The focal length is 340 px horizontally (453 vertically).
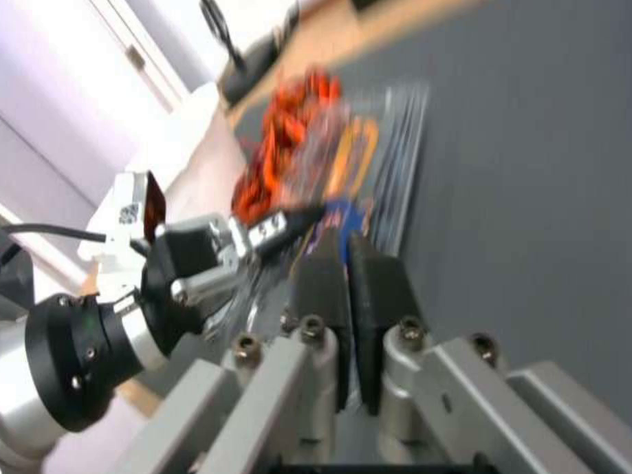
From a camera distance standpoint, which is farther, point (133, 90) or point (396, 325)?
point (133, 90)

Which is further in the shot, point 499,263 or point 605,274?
point 499,263

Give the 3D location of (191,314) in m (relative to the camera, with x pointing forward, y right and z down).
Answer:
(0.170, -0.063, 0.030)

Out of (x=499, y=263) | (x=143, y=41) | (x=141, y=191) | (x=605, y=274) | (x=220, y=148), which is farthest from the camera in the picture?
(x=143, y=41)

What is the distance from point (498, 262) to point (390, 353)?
0.293 ft

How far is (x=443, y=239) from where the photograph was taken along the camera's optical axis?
6.70 inches

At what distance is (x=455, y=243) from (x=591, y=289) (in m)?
0.055

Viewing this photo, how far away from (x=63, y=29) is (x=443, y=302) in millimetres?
954

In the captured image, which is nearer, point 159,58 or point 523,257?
point 523,257

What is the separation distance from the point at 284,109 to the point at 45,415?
23.5 cm

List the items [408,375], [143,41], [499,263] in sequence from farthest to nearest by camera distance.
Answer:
[143,41] → [499,263] → [408,375]

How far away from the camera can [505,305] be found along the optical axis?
139 millimetres

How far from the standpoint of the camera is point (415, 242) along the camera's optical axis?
18.3 centimetres

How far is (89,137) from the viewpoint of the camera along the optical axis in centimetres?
90.2

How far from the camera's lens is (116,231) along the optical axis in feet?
0.569

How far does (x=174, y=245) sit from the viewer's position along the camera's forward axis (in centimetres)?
15.1

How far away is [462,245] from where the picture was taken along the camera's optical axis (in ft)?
0.530

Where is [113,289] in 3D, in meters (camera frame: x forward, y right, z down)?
(0.163, -0.099, 0.020)

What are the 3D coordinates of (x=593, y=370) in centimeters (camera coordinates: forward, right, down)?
(11.3, 9.4, 3.4)

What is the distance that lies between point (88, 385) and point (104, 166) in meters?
0.958

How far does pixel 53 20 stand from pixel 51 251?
39.9cm

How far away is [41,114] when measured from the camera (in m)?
0.854

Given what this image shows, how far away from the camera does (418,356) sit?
3.25 inches
